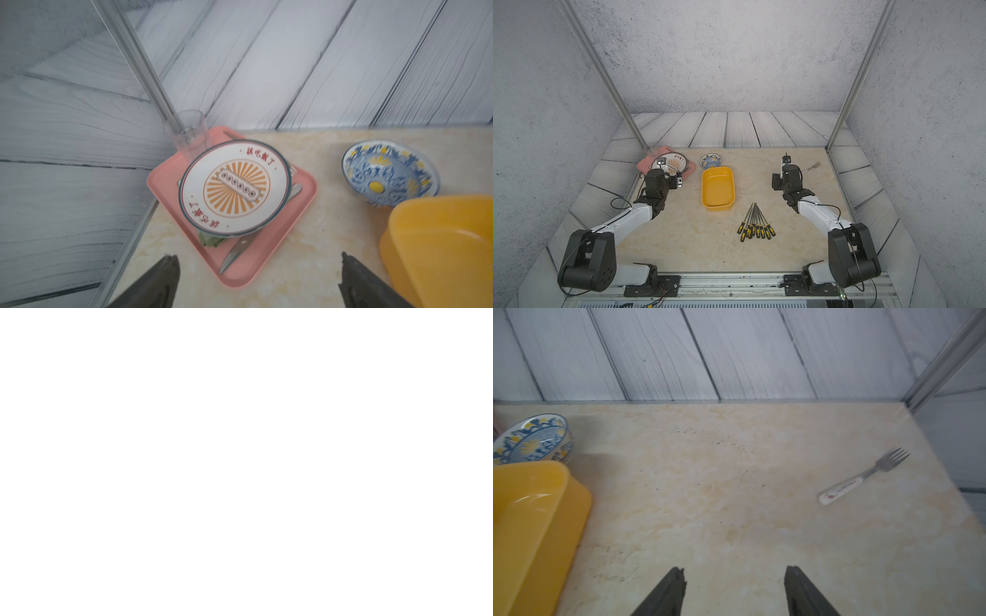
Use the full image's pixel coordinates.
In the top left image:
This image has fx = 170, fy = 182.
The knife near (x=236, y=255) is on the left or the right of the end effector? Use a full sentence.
Relative to the end effector, the knife near (x=236, y=255) falls on the left.
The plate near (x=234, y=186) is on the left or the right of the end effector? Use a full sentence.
Relative to the end effector, the plate near (x=234, y=186) falls on the left.
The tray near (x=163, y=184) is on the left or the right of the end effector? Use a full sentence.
Relative to the end effector, the tray near (x=163, y=184) falls on the left.
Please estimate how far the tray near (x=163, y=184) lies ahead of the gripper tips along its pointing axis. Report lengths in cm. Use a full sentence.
Along the tool axis, the tray near (x=163, y=184) sits beyond the tool tip by 23.4 cm.
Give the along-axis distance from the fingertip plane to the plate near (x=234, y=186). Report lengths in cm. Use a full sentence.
The gripper's remaining advance to be level with the plate near (x=234, y=186) is 18.8 cm.
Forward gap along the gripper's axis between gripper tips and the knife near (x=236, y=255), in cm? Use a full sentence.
The approach-axis offset between the TCP and the knife near (x=236, y=255) is 10.1 cm.
